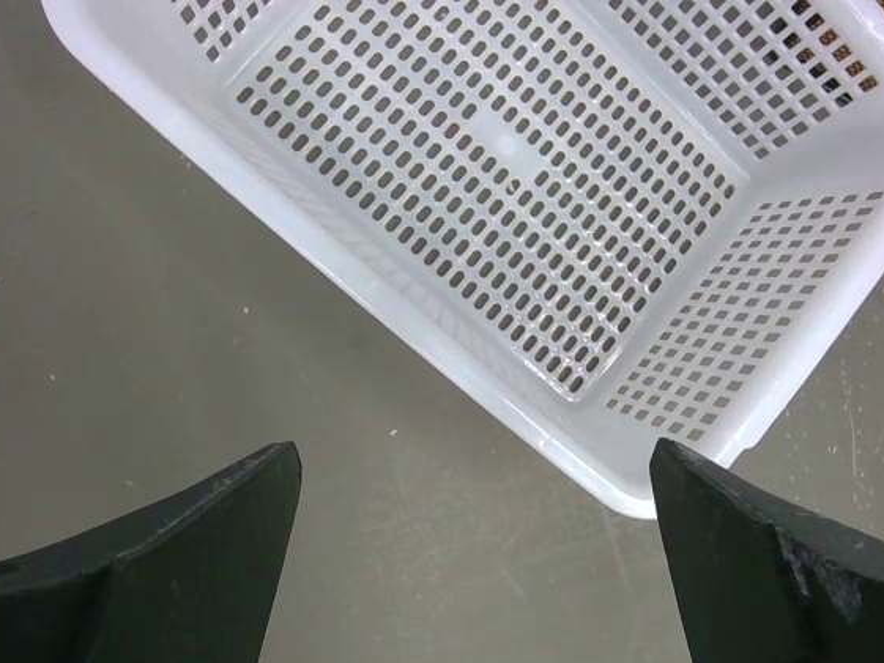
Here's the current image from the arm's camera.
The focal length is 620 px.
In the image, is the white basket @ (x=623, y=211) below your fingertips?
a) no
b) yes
a) no
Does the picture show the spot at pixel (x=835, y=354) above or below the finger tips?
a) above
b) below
a) above
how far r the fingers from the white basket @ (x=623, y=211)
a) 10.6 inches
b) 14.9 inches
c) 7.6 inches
a) 10.6 inches
